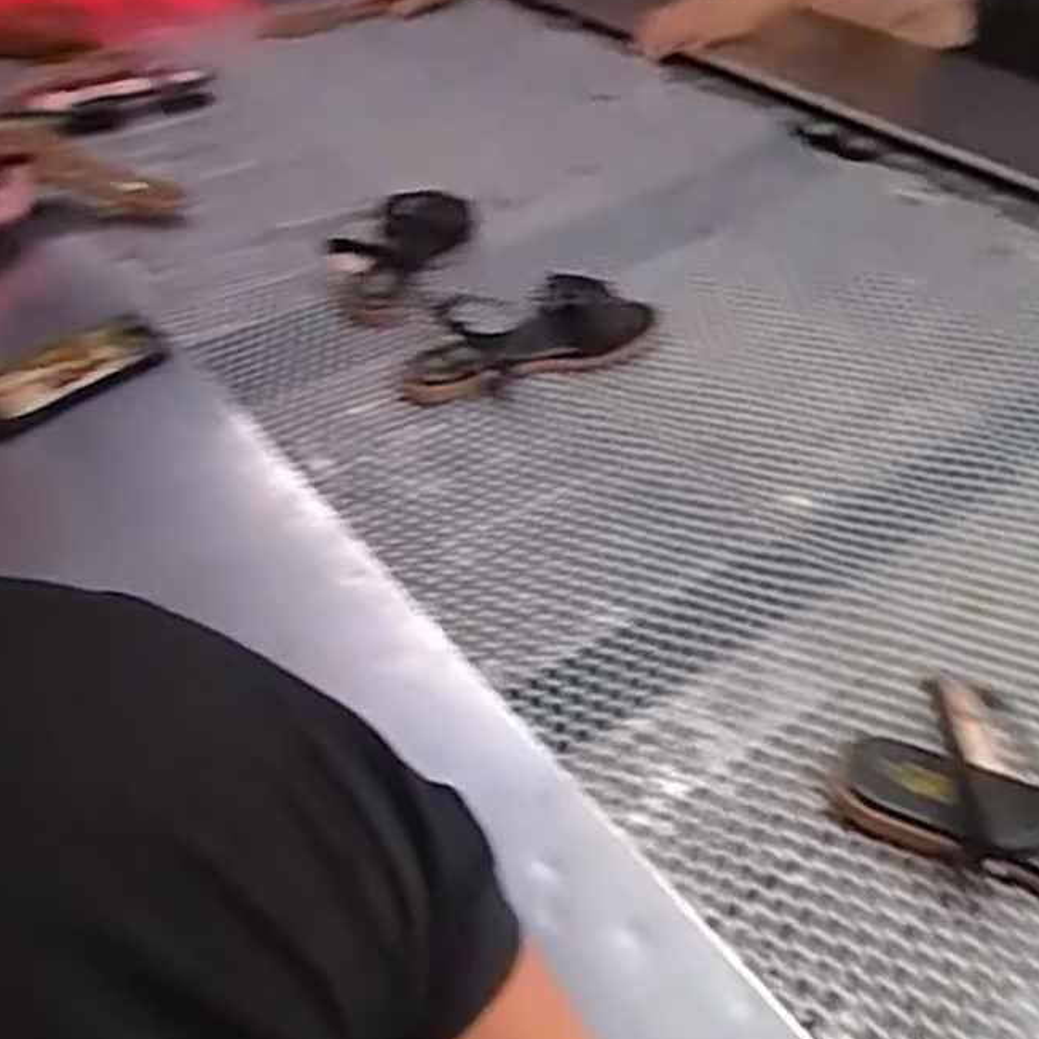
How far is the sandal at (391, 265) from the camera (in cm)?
111.1
